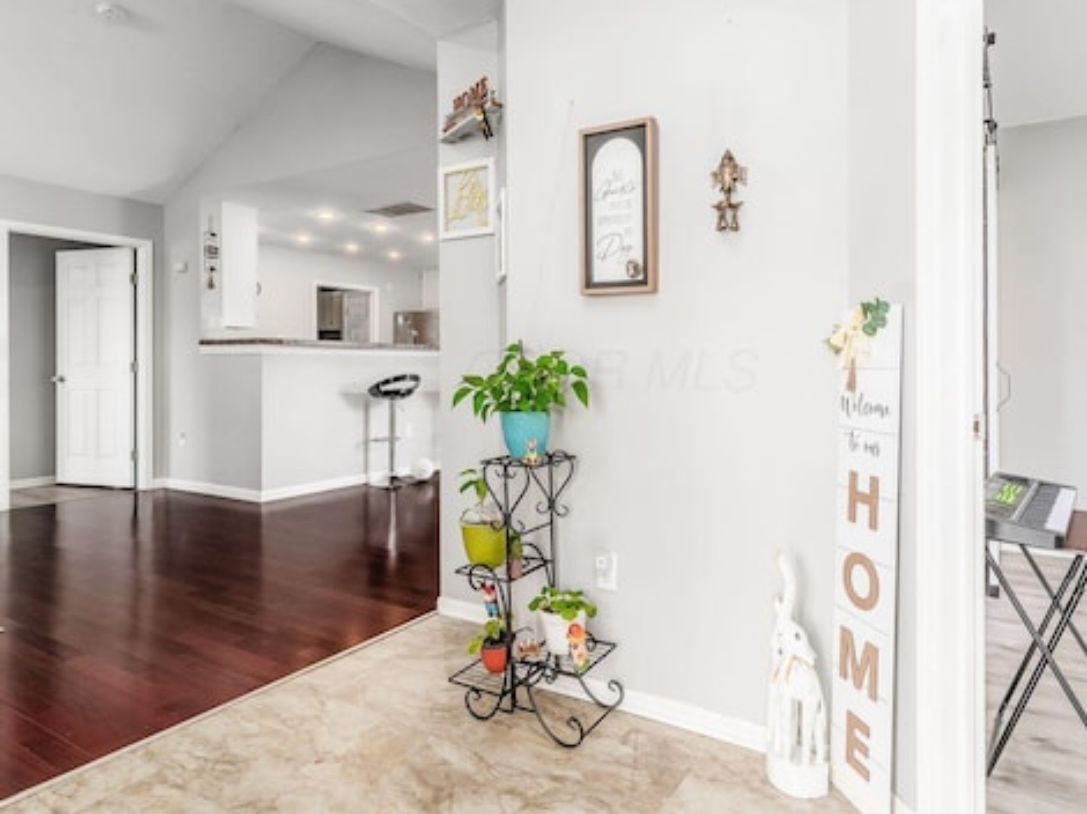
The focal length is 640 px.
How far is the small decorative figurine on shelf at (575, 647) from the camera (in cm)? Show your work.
Opposite edges: (575, 620), (579, 674)
True size ≈ 17.0 cm
Size in the image = √((579 - 575)² + (674 - 620)²) = 54 px
Depth = focal length × true size / size in the image = 640 × 17.0 / 54 = 201.5 cm
